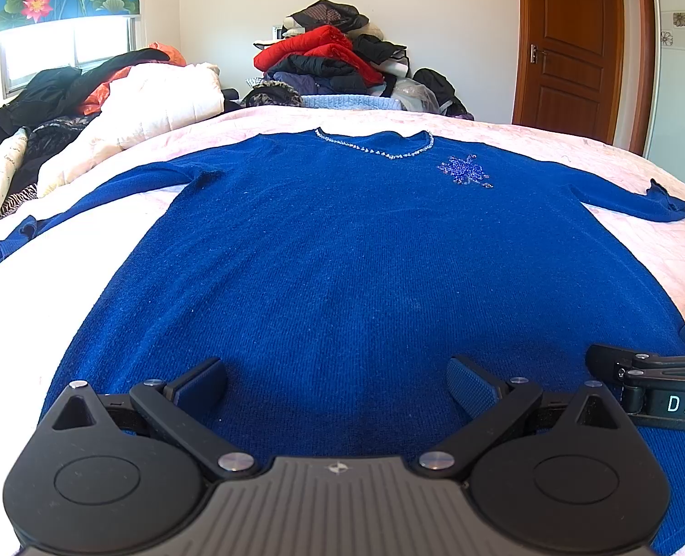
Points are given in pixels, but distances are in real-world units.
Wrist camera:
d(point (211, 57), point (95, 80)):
206.8 centimeters.
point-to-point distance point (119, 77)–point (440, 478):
98.5 centimeters.
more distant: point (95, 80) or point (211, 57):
Point (211, 57).
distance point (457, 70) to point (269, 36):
138.7 centimeters.
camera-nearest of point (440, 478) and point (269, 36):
Point (440, 478).
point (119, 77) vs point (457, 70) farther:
Point (457, 70).
